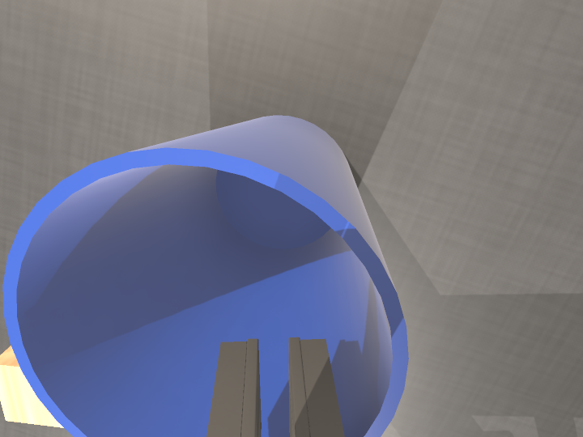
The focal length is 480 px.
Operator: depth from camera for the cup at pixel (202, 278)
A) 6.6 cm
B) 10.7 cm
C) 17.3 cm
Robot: C)
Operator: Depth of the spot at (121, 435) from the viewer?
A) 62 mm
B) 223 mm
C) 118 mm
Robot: C)
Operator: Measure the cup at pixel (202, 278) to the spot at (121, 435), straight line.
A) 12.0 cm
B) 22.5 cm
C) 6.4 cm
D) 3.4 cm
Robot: C)
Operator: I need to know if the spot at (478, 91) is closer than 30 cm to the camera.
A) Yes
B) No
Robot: A)
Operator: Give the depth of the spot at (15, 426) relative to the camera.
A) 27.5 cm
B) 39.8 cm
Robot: A)
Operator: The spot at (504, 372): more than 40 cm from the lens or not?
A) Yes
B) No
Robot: B)
